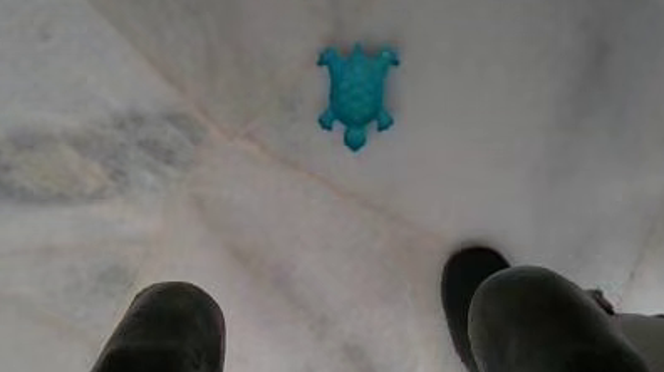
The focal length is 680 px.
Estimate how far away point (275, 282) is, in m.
0.649
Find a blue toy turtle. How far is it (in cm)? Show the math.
Position in the image: (354, 93)
Edges: (358, 44), (358, 149)
Apparent size = 149 - 44 = 105 px
True size ≈ 9.2 cm
Distance from the camera = focal length * true size / apparent size = 680 * 9.2 / 105 = 59.6 cm
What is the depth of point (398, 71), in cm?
60.8
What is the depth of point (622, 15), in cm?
58.3
